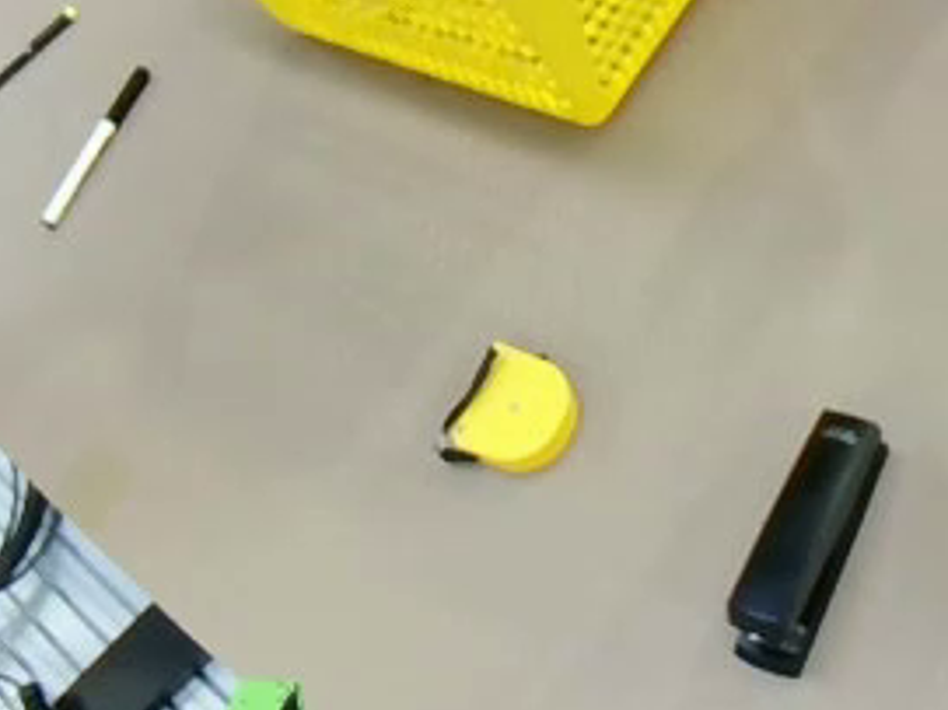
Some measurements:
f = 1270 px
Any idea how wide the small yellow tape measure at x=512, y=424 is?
5.8 centimeters
